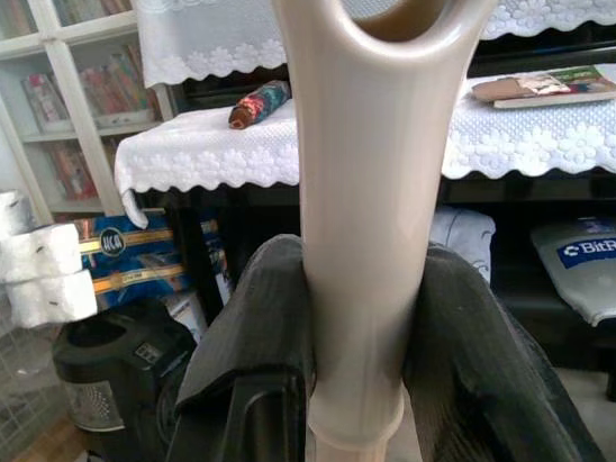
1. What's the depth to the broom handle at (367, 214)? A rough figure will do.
7 centimetres
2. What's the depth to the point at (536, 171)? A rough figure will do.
65 centimetres
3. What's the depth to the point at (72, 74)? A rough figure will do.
133 centimetres
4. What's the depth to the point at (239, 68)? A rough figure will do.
100 centimetres
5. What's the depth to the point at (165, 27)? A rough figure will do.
102 centimetres
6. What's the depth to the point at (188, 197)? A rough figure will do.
90 centimetres
